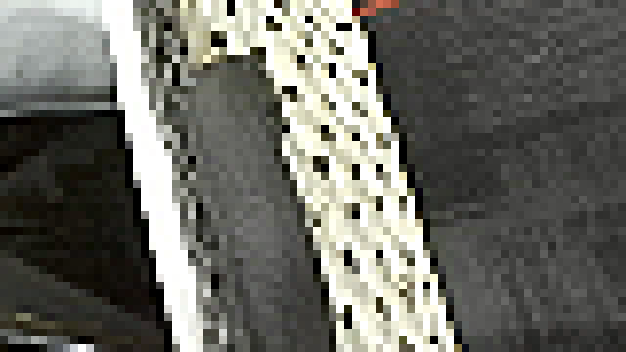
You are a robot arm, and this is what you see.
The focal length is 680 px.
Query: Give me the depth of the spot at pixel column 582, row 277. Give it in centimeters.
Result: Around 67.3 centimeters.
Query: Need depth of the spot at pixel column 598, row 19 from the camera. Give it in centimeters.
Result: Around 64.5 centimeters.
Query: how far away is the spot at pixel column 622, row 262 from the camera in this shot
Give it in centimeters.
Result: Around 65.8 centimeters.
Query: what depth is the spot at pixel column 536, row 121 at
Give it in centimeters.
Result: Around 67.5 centimeters.
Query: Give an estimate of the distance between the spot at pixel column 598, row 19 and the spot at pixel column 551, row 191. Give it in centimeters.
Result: Around 15.9 centimeters.
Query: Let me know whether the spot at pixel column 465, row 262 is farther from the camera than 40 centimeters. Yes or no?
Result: Yes.
